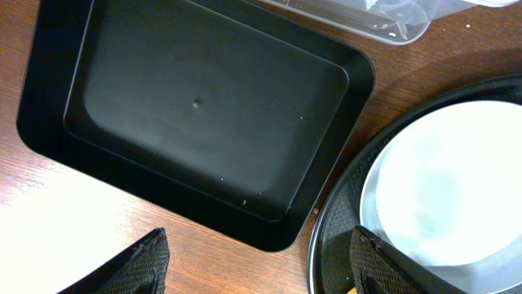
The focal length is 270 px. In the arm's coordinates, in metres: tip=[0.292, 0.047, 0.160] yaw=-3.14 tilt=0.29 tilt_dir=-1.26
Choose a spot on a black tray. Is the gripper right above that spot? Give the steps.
Black tray: at (194, 100)
Spot straight below the gripper: (276, 152)
Offset right in the picture ~ -0.080 m
Offset up in the picture ~ 0.048 m
Picture right, in the arm's axes = (cos(yaw), sin(yaw)) = (cos(-3.14), sin(-3.14)) = (-1.000, -0.002)
Picture up, in the arm's axes = (-sin(yaw), cos(yaw)) = (0.002, -1.000)
Move = offset right * picture right + offset up * picture up = -0.080 * (-1.000, -0.002) + 0.048 * (0.002, -1.000) = (0.080, -0.048) m
New position = tip + move = (0.292, 0.047) + (0.080, -0.048) = (0.372, -0.001) m
Length of the move = sqrt(0.080**2 + (-0.048)**2) = 0.093 m
Lined up (within 0.02 m)? 0.093 >= 0.02, so no
